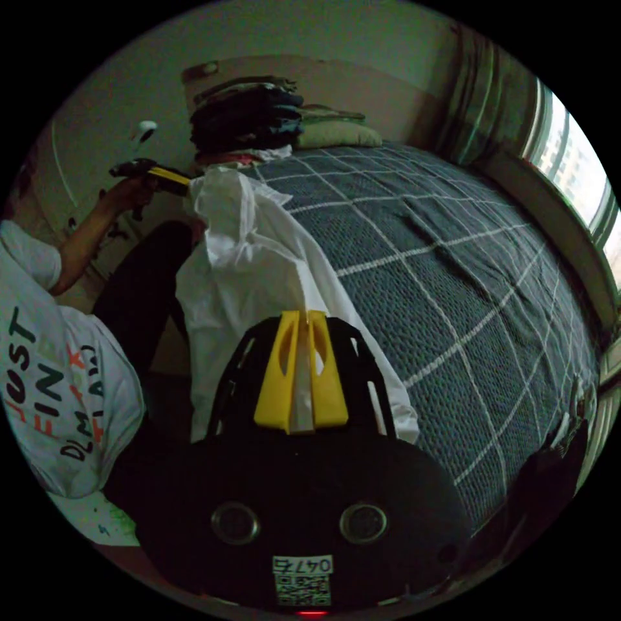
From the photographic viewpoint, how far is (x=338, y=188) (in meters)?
0.524

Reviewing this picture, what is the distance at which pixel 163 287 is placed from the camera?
17.66 inches

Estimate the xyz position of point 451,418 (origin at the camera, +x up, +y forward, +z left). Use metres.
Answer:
(-0.190, 0.240, -0.252)

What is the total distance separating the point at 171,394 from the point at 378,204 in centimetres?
103.7

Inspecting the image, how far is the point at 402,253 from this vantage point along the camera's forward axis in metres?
0.400

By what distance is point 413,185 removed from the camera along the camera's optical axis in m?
0.600

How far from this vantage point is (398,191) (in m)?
0.552

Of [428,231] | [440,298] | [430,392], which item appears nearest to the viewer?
[430,392]

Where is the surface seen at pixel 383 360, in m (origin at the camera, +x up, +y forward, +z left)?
(-0.073, 0.268, -0.112)

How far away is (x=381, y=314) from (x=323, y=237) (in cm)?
21.9

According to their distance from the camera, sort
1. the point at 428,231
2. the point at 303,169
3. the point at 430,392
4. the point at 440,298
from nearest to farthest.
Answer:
the point at 430,392
the point at 440,298
the point at 428,231
the point at 303,169

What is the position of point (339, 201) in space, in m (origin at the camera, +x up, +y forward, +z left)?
(0.338, 0.482, -0.079)

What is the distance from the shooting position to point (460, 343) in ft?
0.997

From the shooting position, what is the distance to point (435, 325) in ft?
1.039

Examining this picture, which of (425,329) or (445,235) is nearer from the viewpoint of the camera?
(425,329)

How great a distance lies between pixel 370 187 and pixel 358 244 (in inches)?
13.53

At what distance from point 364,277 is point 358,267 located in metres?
0.027

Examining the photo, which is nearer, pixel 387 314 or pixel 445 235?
pixel 387 314

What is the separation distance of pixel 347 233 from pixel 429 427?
44.6 cm

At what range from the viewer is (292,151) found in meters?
0.738

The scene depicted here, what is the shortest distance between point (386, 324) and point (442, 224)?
48.0 centimetres

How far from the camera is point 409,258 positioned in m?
0.394

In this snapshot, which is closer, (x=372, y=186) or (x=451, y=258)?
(x=451, y=258)
